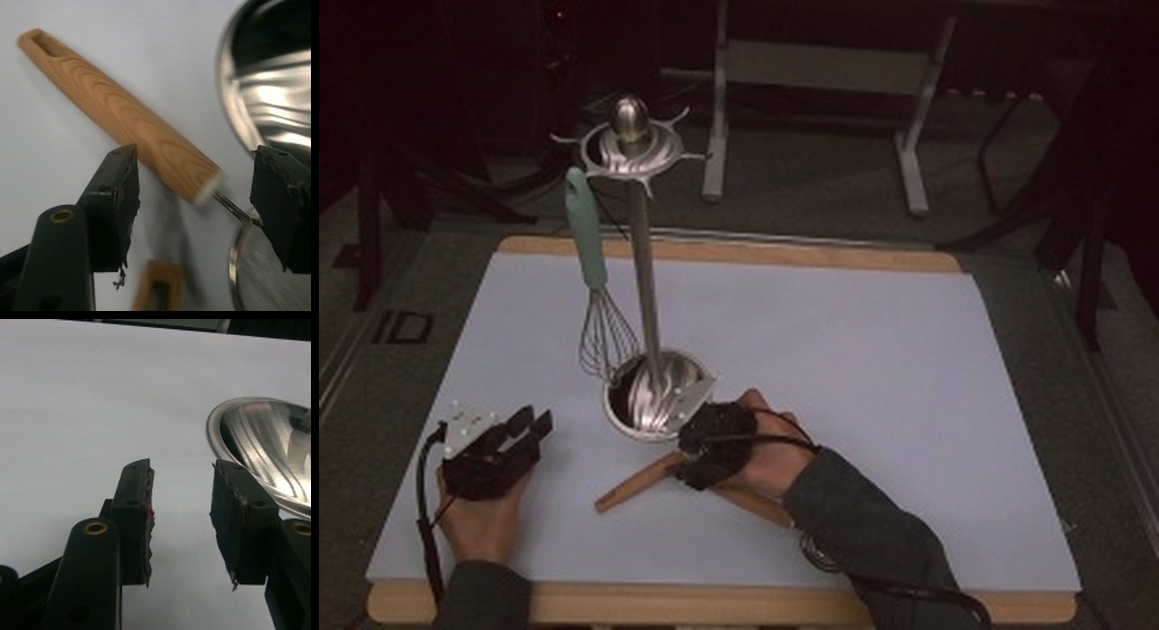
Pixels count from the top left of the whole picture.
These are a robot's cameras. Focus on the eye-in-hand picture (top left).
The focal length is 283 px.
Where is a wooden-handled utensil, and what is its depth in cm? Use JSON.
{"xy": [121, 117], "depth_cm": 12.9}
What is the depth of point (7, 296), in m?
0.06
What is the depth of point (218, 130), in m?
0.15
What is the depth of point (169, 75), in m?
0.16
